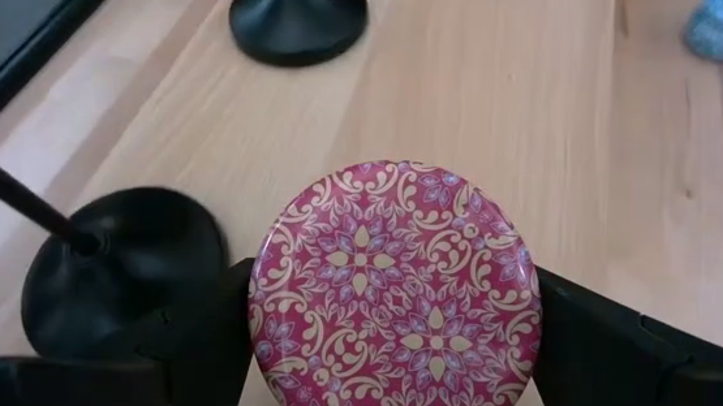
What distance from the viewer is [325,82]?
19.5 cm

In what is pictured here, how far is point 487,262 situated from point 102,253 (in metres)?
0.111

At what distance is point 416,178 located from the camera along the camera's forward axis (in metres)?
0.090

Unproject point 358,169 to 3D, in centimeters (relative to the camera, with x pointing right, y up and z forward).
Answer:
(-0.1, 0.7, 9.1)

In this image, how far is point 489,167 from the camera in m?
0.172

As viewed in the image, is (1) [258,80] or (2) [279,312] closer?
(2) [279,312]

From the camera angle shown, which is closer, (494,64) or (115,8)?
(494,64)

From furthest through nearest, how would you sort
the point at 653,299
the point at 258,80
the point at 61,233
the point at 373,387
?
the point at 653,299 → the point at 258,80 → the point at 61,233 → the point at 373,387

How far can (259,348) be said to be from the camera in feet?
0.274

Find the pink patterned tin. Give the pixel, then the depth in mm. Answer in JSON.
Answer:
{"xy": [396, 296], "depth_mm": 86}

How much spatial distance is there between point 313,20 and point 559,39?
11.9 centimetres

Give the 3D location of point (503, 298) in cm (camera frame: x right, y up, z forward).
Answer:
(2.9, -2.0, 8.7)

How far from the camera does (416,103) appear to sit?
0.189 m

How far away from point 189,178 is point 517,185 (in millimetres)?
131

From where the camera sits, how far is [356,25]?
201 mm

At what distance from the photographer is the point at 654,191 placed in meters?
0.332

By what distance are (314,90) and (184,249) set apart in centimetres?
9.4

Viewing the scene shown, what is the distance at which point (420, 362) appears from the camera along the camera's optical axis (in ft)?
0.276
